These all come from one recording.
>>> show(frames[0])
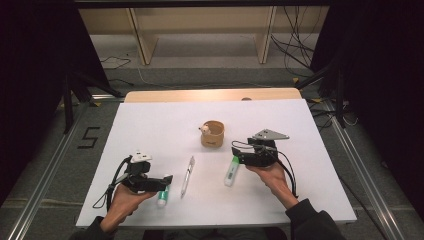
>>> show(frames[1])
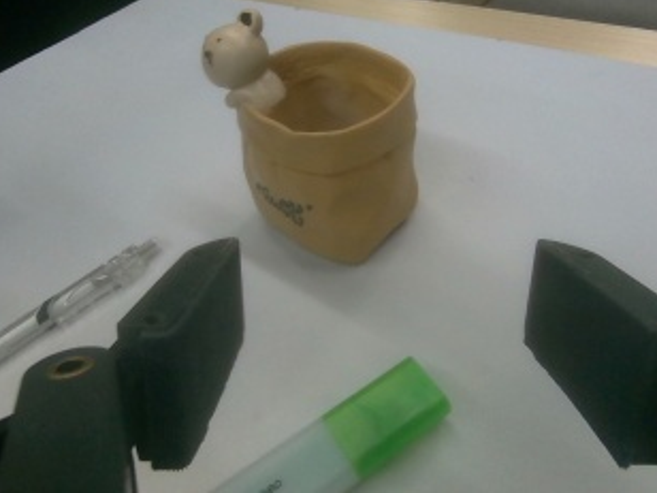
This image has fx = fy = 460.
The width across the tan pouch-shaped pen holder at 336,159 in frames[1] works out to 7.4 cm.
